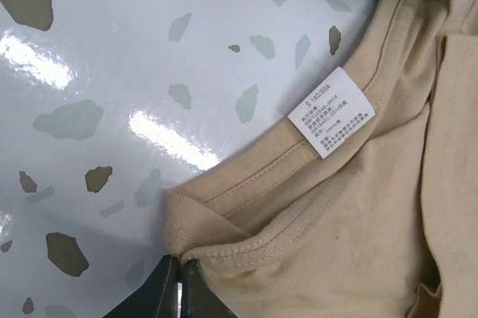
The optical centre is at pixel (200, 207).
Hey, could you tell me where the white tag sits relative to the gripper camera? Give me x, y, z in centimetres, with the axes defined as x forward, y right, z up.
(15.7, 6.2, 4.4)
